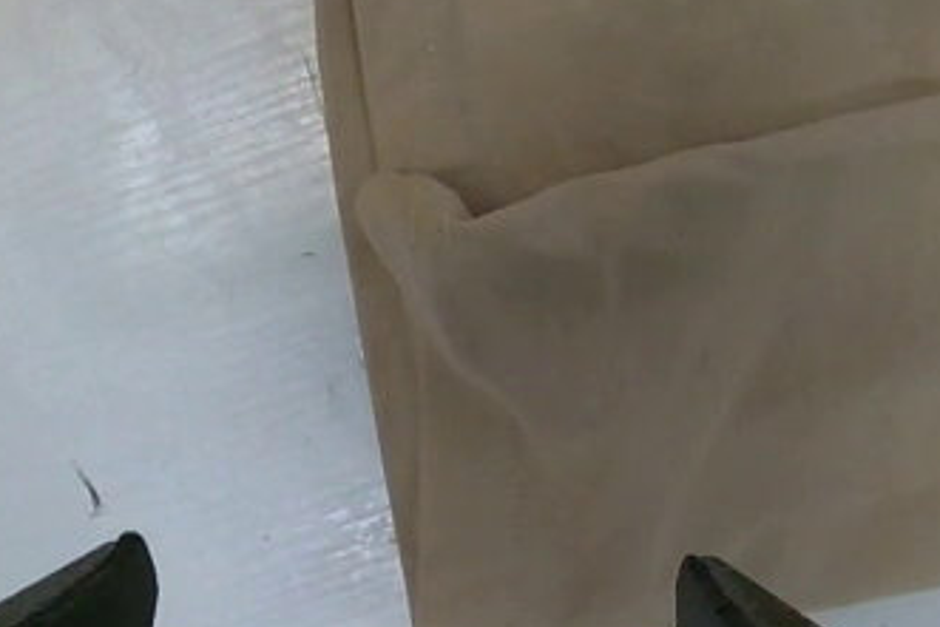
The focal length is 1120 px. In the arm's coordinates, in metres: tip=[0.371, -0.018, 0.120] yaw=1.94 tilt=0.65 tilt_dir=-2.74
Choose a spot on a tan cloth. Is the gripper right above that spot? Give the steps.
Tan cloth: pixel (853, 146)
Where the gripper would land: (442, 419)
Gap right in the picture ~ 0.085 m
Gap up in the picture ~ 0.060 m
Picture right, in the arm's axes = (cos(yaw), sin(yaw)) = (cos(1.94), sin(1.94)) = (-0.361, 0.933)
Picture up, in the arm's axes = (-sin(yaw), cos(yaw)) = (-0.933, -0.361)
Move = gap right * picture right + gap up * picture up = 0.085 * (-0.361, 0.933) + 0.060 * (-0.933, -0.361) = (-0.087, 0.058) m
New position = tip + move = (0.371, -0.018) + (-0.087, 0.058) = (0.284, 0.040) m
Length of the move = sqrt((-0.087)**2 + 0.058**2) = 0.105 m
Lined up (within 0.02 m)? 0.105 >= 0.02, so no
